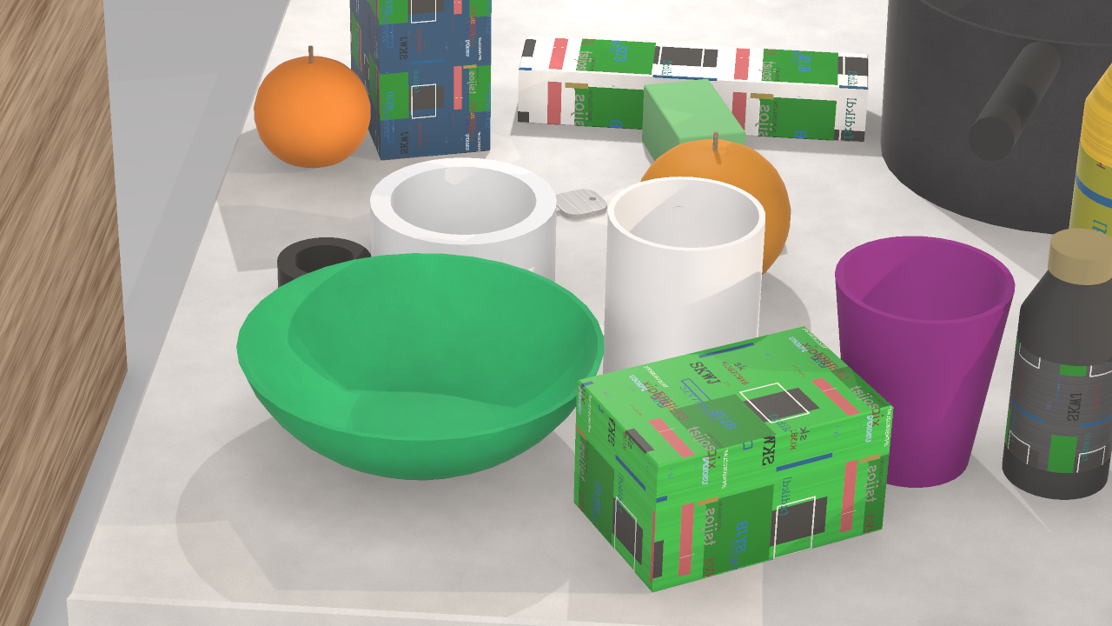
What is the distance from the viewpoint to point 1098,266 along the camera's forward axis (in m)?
1.276

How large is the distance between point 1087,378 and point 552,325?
10.35 inches

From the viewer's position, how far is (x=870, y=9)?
5.947 feet

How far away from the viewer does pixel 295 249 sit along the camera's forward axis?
1482mm

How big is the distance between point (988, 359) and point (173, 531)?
0.382 m

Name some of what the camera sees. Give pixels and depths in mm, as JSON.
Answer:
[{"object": "box", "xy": [736, 74], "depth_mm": 1640}, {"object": "bottle", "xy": [1063, 374], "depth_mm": 1292}]

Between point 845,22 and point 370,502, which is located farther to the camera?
point 845,22

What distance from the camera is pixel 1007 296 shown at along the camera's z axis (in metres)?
1.297

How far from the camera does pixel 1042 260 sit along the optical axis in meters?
1.527

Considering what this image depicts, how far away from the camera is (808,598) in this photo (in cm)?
125.4

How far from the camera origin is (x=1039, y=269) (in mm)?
1519

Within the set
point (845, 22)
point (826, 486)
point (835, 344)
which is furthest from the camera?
point (845, 22)

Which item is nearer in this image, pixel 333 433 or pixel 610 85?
pixel 333 433

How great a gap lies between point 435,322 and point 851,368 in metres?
0.222

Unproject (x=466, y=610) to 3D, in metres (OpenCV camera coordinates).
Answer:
(-0.039, 0.130, 1.241)

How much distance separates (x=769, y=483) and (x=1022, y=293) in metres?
0.297

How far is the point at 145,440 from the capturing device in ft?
4.446

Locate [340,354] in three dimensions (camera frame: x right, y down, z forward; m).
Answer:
(-0.106, 0.020, 1.396)
